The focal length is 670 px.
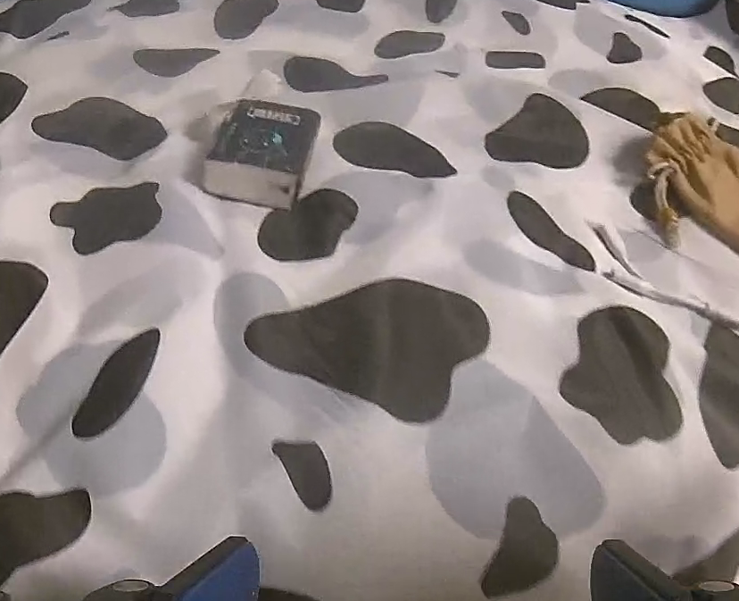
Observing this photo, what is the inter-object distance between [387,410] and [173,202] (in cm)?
16.0

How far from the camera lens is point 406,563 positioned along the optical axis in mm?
231

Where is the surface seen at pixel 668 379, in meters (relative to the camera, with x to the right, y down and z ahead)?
(0.140, 0.034, 0.289)

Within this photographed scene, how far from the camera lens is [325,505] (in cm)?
22.9

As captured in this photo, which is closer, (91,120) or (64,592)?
(64,592)

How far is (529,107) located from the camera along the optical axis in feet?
1.420

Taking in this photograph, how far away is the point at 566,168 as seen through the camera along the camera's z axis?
0.400 meters

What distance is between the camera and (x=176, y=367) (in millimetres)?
259

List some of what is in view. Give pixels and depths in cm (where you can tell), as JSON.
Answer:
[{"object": "thin white cord", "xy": [676, 303]}, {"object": "cow-print bedspread", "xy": [164, 357], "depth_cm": 26.1}, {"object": "tan drawstring pouch", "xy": [734, 196], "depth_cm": 37.2}, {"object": "small dark box", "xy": [265, 154], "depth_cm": 33.7}]

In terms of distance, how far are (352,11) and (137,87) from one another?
8.44 inches

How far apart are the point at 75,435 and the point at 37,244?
0.118m

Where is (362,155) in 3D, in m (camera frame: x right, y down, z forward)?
(-0.005, -0.086, 0.386)

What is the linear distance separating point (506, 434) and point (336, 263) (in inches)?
4.55

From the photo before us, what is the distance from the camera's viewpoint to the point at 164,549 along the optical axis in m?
0.211

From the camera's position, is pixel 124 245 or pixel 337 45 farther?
pixel 337 45

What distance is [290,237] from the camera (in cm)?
33.0

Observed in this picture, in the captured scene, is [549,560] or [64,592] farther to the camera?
[549,560]

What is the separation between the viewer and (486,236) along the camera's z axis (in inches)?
13.54
